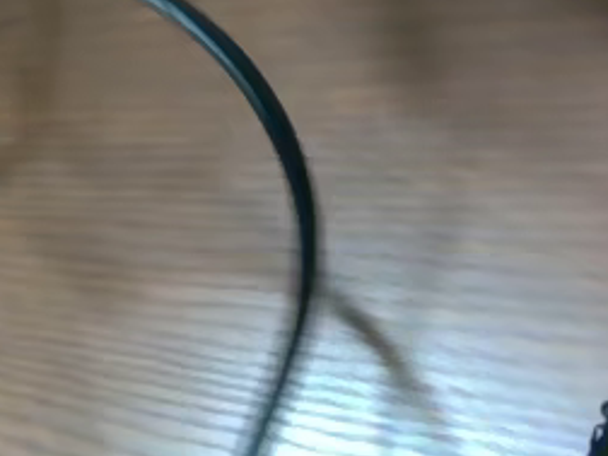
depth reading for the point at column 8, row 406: 0.241 m
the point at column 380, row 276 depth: 0.199 m
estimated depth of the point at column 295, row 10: 0.200 m
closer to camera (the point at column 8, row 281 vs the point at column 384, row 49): the point at column 384, row 49
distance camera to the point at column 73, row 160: 0.225 m
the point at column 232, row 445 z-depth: 0.216 m
